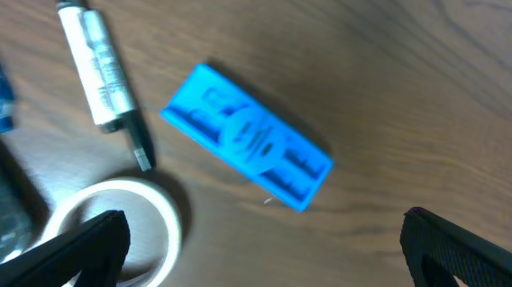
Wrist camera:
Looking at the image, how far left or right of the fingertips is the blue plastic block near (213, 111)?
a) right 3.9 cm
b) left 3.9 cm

b)

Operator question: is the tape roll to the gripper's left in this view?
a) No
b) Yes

b)

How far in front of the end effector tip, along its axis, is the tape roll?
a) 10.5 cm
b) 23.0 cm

a)

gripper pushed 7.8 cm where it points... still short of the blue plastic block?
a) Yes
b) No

a)

